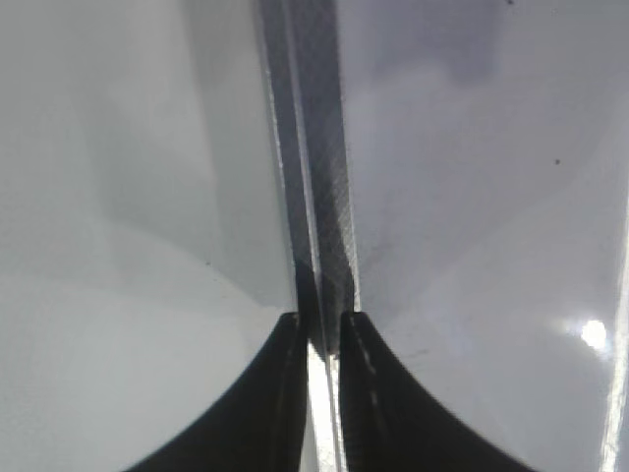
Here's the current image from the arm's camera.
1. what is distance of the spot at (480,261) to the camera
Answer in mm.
126 millimetres
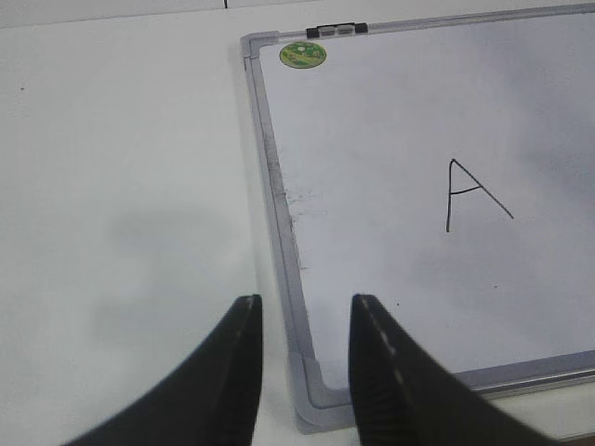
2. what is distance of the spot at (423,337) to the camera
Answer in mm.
321 millimetres
